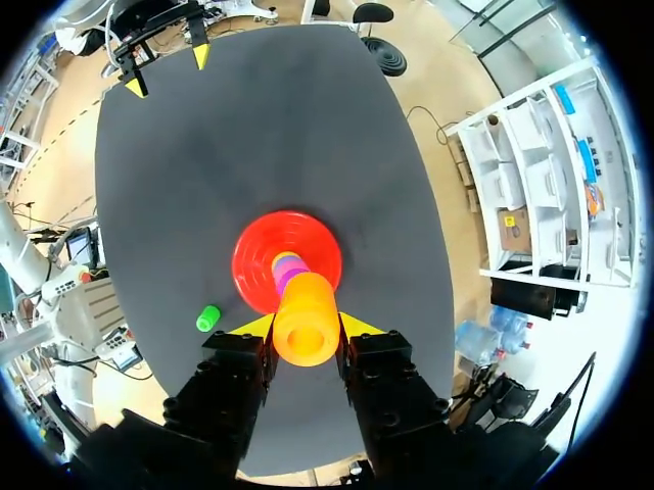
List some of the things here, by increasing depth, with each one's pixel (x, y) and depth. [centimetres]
red plate: [275, 233]; 31.8 cm
white plastic bin: [479, 138]; 102.0 cm
large water bottle: [479, 344]; 103.1 cm
cardboard box: [464, 169]; 130.7 cm
cardboard box: [474, 205]; 130.7 cm
cardboard box: [458, 153]; 131.0 cm

